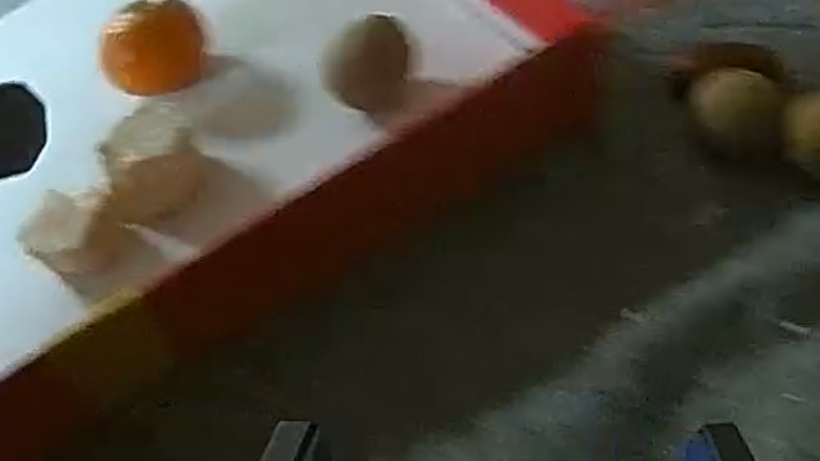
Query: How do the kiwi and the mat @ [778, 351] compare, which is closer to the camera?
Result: the mat
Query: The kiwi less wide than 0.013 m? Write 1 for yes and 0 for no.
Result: 0
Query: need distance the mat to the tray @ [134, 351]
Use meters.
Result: 0.139 m
